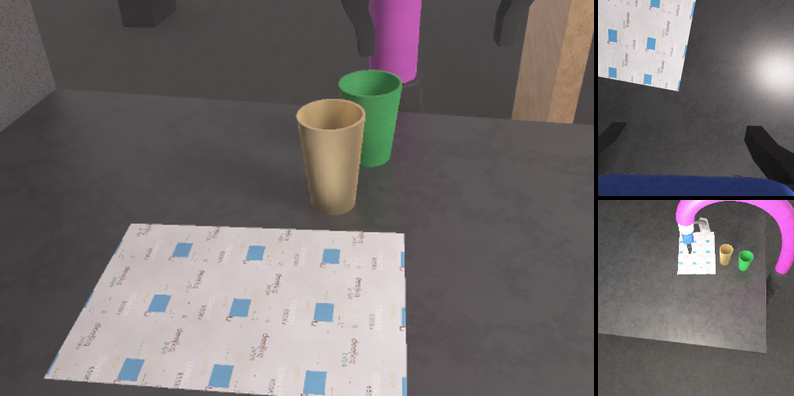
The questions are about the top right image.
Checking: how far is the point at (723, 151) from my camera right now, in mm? Depth: 448 millimetres.
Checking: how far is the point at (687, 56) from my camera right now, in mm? Depth: 334 millimetres.
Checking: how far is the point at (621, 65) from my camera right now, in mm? Depth: 334 millimetres.
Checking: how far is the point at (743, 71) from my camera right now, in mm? Depth: 353 millimetres.
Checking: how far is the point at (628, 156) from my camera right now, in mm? Depth: 443 millimetres.
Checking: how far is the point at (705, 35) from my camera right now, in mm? Depth: 318 millimetres.
